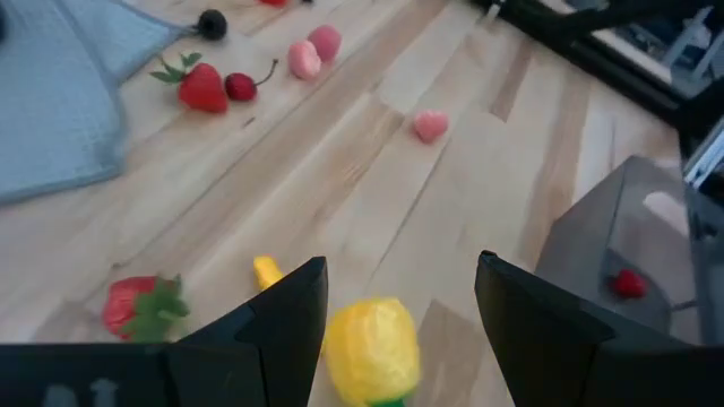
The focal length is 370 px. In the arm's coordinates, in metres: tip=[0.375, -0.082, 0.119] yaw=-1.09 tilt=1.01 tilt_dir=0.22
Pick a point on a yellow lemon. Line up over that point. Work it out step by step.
Yellow lemon: pixel (371, 348)
Spot straight below the gripper: (301, 358)
Gap right in the picture ≈ 0.023 m
Gap up in the picture ≈ -0.003 m
Picture right, in the arm's axes = (cos(yaw), sin(yaw)) = (cos(-1.09), sin(-1.09)) = (0.462, -0.887)
Picture up, in the arm's axes = (-sin(yaw), cos(yaw)) = (0.887, 0.462)
Move = gap right * picture right + gap up * picture up = 0.023 * (0.462, -0.887) + (-0.003) * (0.887, 0.462) = (0.008, -0.022) m
Goal = tip + move = (0.375, -0.082) + (0.008, -0.022) = (0.383, -0.104) m
Length of the move = sqrt(0.008^2 + (-0.022)^2) = 0.023 m
Lined up already (within 0.02 m)? 0.023 >= 0.02, so no
